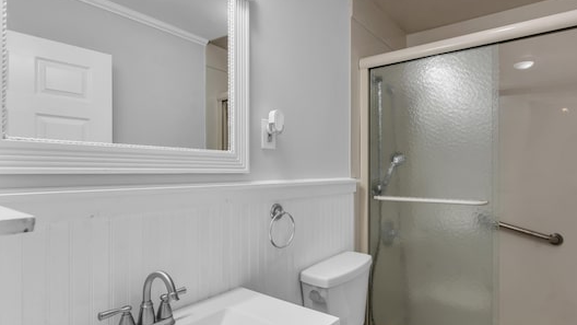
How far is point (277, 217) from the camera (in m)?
1.458
